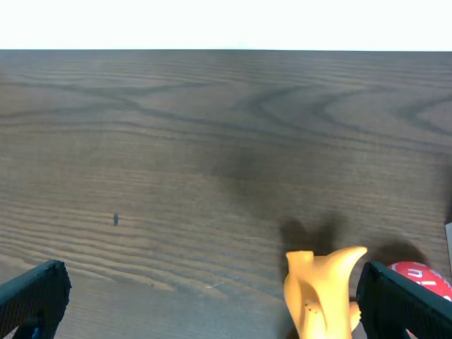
**Question:** How far left/right must the TCP travel to sit in line with the yellow toy?
1) 10 centimeters right 2) 10 centimeters left
**Answer:** 1)

**Question:** In this picture, how far from the camera is the yellow toy?
1) 40 centimeters 2) 11 centimeters 3) 17 centimeters 4) 26 centimeters
**Answer:** 4)

**Question:** gripper cam: up or down to line up with the yellow toy?
1) up 2) down
**Answer:** 2)

